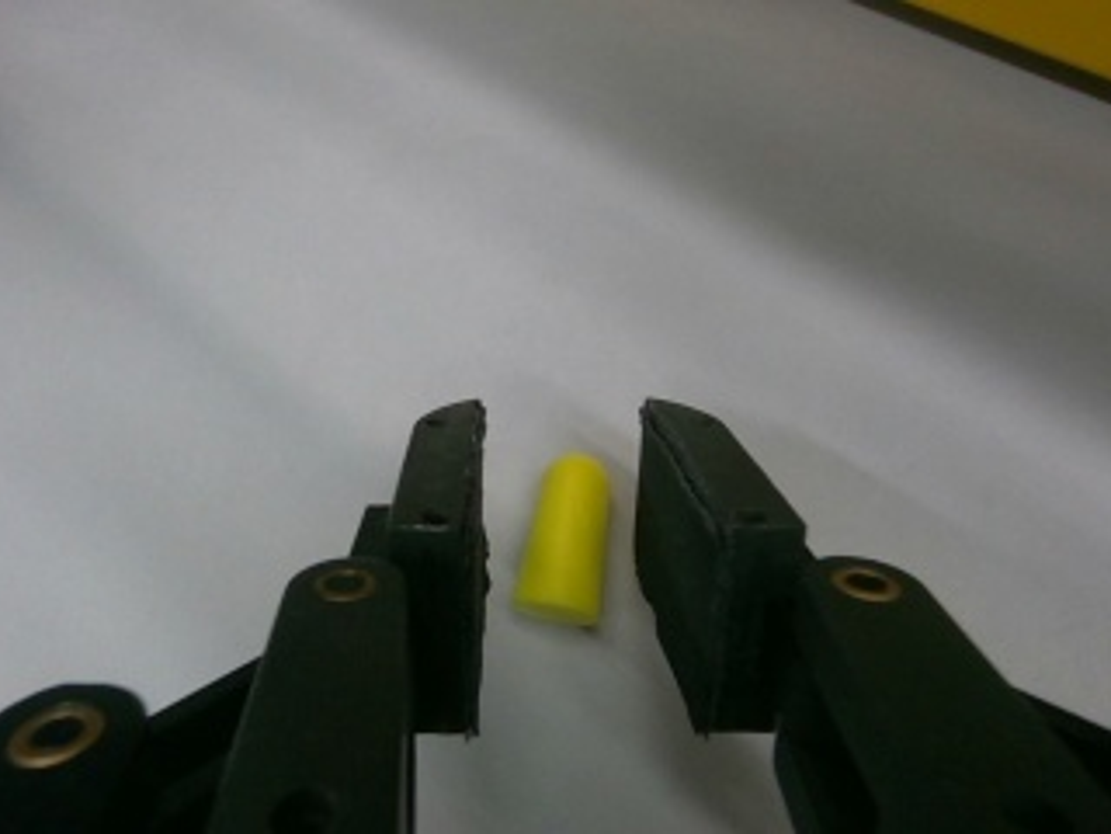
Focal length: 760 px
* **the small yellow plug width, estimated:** 1.2 centimeters
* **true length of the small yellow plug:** 2.5 centimeters
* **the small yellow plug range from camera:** 11.0 centimeters
